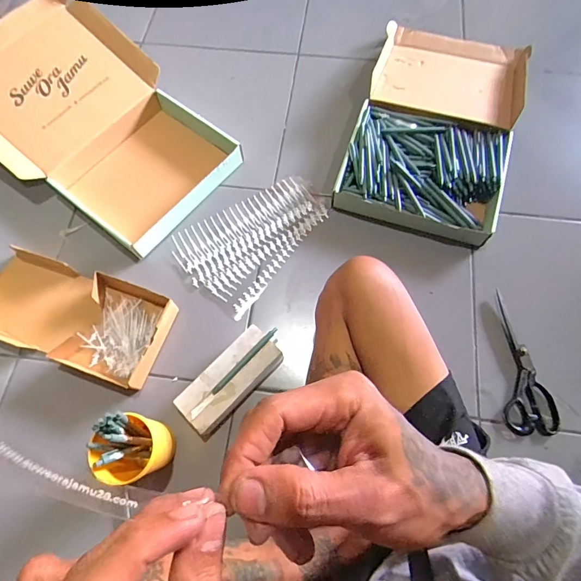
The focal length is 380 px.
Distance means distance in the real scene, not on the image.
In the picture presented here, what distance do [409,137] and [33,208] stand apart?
0.775m

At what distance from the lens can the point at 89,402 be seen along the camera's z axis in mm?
647

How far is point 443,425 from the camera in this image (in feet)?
1.563

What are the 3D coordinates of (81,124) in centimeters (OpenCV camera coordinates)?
(-42.6, -33.9, 77.7)

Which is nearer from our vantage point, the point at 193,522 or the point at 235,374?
the point at 193,522

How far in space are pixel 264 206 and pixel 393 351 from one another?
0.416 m

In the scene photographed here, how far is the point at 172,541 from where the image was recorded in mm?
140

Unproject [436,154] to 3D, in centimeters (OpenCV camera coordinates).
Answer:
(28.4, -26.6, 74.1)

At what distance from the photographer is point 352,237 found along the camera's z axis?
0.748m

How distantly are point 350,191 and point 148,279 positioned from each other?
0.425 meters

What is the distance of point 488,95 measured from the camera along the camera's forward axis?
804mm

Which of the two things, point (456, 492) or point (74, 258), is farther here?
point (74, 258)

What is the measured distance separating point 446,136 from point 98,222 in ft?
2.314

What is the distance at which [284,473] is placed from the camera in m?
0.165

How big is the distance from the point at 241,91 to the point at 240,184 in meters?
0.233

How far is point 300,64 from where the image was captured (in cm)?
90.3

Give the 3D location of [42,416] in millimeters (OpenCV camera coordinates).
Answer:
(-417, 212, 639)

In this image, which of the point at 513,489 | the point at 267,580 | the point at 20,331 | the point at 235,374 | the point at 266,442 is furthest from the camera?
the point at 20,331

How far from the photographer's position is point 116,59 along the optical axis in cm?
79.7

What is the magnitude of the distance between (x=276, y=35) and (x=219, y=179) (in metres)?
0.437

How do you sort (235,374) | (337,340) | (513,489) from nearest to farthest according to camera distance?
(513,489) < (337,340) < (235,374)

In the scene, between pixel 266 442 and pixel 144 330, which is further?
pixel 144 330

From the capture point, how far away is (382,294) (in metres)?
0.513
